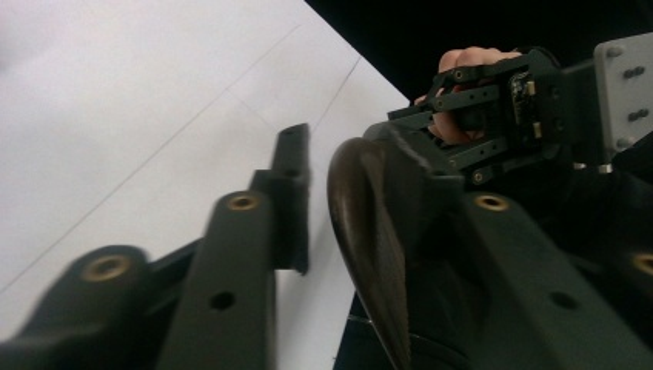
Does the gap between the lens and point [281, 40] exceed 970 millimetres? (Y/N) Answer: N
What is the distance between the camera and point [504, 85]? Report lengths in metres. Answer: approximately 0.213 metres
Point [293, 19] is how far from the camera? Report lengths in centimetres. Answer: approximately 43.1 centimetres
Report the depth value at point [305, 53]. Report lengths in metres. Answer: approximately 0.416 metres
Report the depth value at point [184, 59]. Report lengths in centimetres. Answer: approximately 29.7 centimetres
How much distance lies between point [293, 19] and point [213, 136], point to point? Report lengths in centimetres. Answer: approximately 23.5 centimetres
